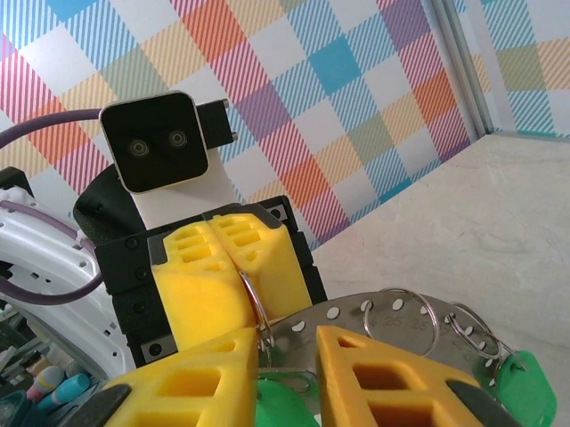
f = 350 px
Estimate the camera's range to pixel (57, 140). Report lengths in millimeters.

631

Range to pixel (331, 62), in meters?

0.704

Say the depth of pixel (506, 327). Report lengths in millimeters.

394

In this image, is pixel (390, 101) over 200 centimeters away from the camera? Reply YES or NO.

NO

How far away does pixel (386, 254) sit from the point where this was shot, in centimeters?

61.2

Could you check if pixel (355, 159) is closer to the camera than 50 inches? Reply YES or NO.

YES

